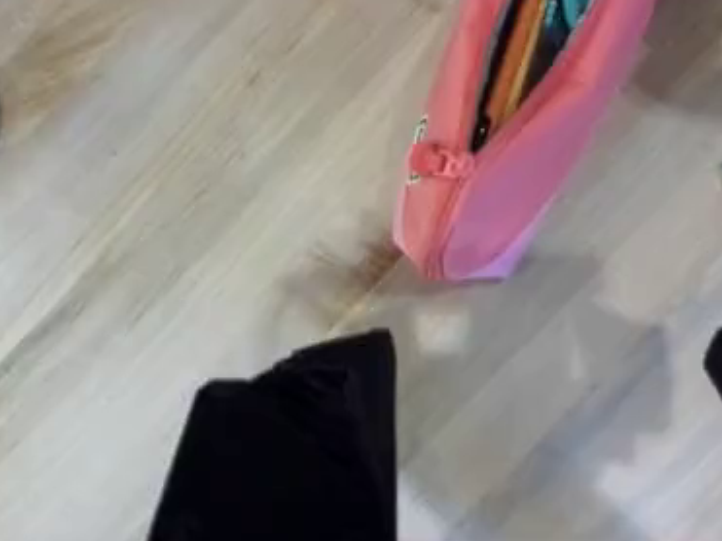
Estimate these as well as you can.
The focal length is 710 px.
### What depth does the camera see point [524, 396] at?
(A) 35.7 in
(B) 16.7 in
B

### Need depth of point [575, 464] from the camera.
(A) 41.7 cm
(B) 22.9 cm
A

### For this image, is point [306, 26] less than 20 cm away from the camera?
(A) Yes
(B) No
B

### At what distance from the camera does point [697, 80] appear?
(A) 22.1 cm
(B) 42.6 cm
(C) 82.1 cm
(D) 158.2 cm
B

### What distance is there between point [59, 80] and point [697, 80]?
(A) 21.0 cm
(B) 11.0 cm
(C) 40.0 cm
C

